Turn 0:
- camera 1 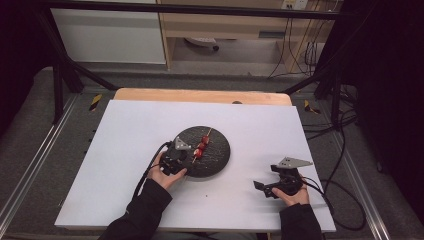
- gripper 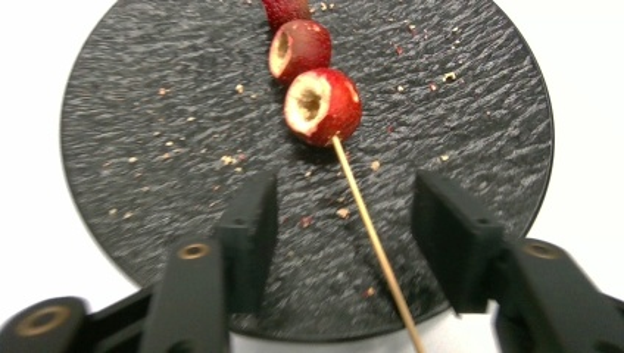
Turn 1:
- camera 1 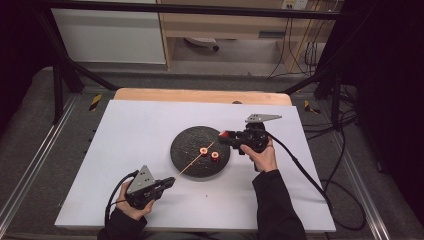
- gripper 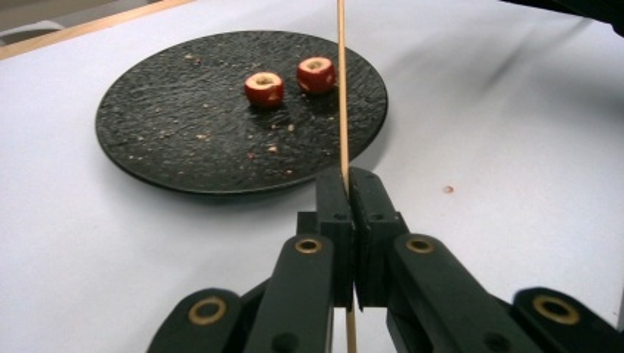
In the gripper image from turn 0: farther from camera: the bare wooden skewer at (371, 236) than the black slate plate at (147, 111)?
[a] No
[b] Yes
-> [a] No
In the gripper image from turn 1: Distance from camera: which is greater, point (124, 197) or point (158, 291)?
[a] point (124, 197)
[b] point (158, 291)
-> [a] point (124, 197)
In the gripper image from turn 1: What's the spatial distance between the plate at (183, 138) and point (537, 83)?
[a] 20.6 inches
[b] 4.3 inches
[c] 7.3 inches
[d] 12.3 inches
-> [d] 12.3 inches
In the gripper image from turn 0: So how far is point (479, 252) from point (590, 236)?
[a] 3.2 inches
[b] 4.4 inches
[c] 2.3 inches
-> [b] 4.4 inches
